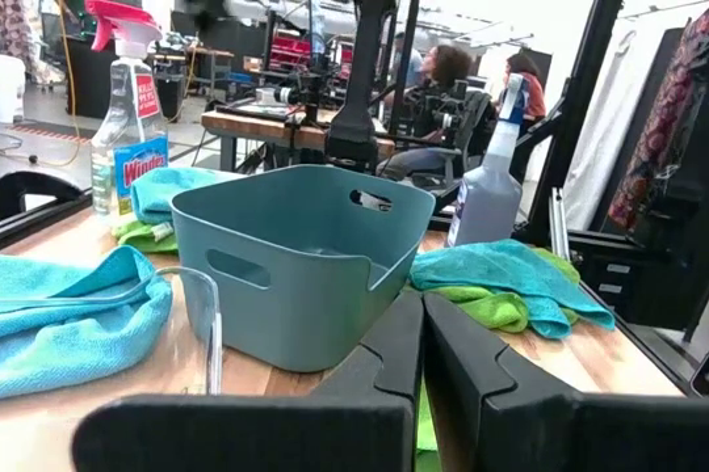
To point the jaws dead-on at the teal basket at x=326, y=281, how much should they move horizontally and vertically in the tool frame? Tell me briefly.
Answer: You'd move 0.058 m to the left and 0.088 m down.
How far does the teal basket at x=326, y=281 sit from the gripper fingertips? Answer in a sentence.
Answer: The straight-line distance between the gripper tips and the teal basket at x=326, y=281 is 0.229 m.
